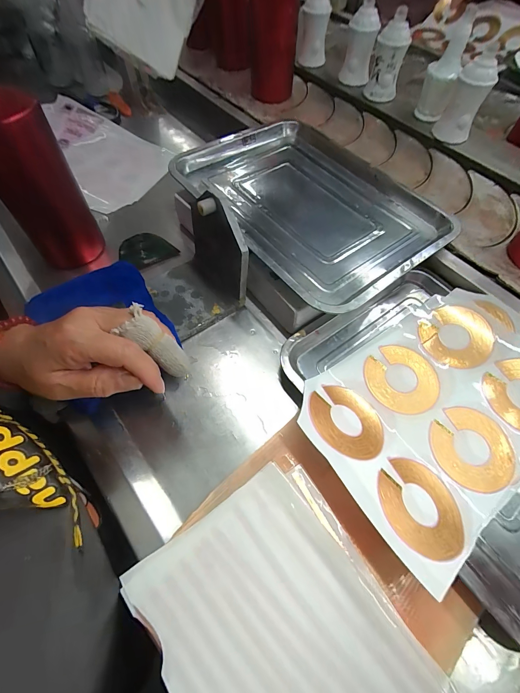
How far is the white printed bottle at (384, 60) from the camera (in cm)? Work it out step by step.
Edges: (404, 5), (376, 103)
Actual size ~ 18.2 cm
Apparent size = sqrt((404 - 376)**2 + (103 - 5)**2) = 102 px
Focal length ~ 320 px
Depth = focal length * actual size / apparent size = 320 * 18.2 / 102 = 57.1 cm
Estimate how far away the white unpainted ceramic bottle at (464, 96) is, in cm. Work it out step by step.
Edges: (492, 50), (444, 143)
Actual size ~ 17.0 cm
Apparent size = sqrt((492 - 444)**2 + (143 - 50)**2) = 105 px
Depth = focal length * actual size / apparent size = 320 * 17.0 / 105 = 51.8 cm
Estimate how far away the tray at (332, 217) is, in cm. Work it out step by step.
Edges: (169, 164), (458, 231)
Actual size ~ 41.0 cm
Apparent size = sqrt((458 - 169)**2 + (231 - 164)**2) = 297 px
Depth = focal length * actual size / apparent size = 320 * 41.0 / 297 = 44.2 cm
